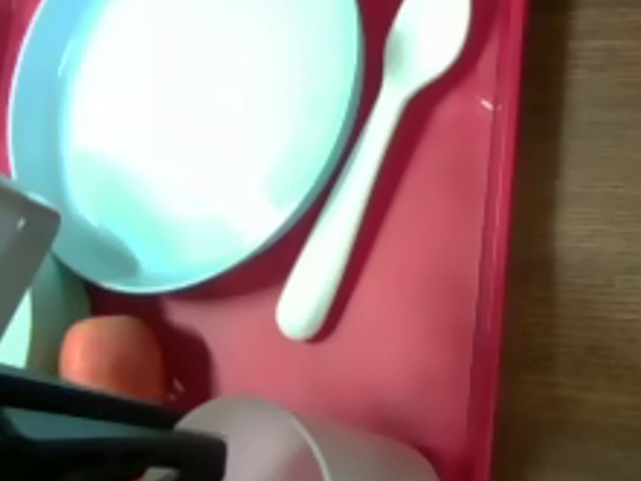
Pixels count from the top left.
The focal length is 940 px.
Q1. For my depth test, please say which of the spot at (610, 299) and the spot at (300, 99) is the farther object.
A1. spot at (300, 99)

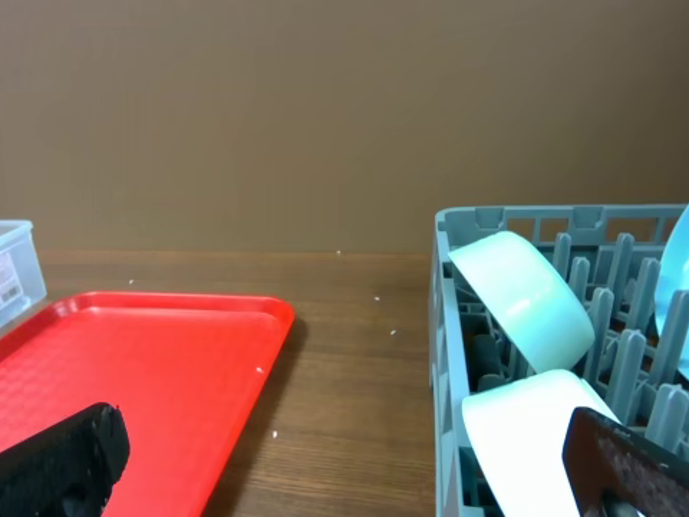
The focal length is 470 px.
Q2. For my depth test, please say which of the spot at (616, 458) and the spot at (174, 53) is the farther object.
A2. spot at (174, 53)

